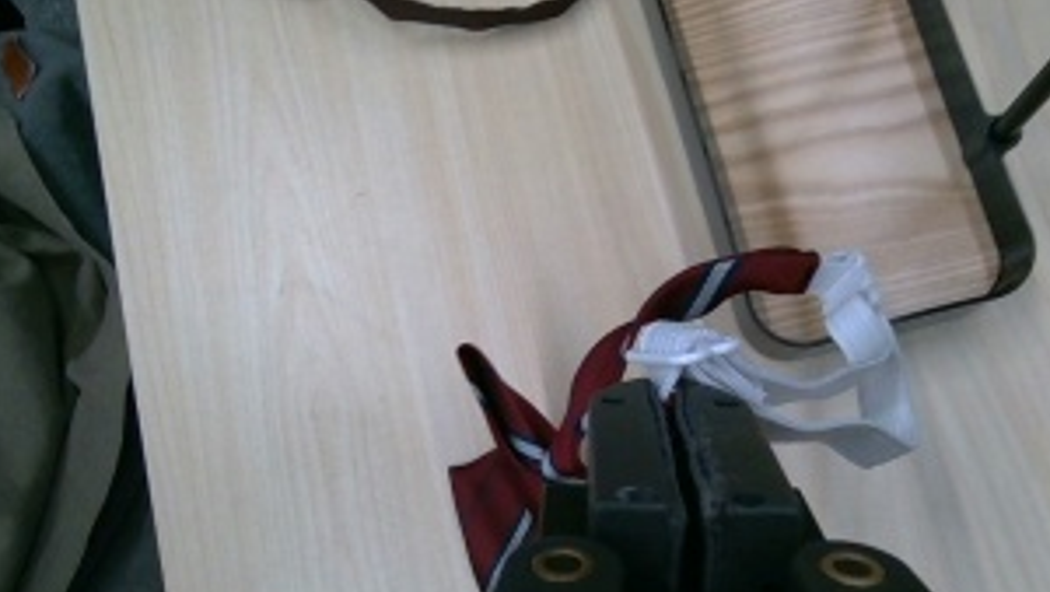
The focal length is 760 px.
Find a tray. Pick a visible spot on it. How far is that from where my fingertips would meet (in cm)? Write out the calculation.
Where the fingertips would meet: at (647, 429), depth: about 11.2 cm
Tray: at (845, 138), depth: about 28.2 cm
Ahead = object depth - fingertip depth = 28.2 - 11.2 = 17.0 cm
Right of the fingertips: about 8.7 cm
Down from the fingertips: about -9.8 cm
Distance = sqrt(ahead^2 + right^2 + down^2) = sqrt(17.0^2 + 8.7^2 + (-9.8)^2) = 21.5 cm
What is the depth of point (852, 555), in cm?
7.2
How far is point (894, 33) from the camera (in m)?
0.287
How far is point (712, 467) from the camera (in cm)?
8.3
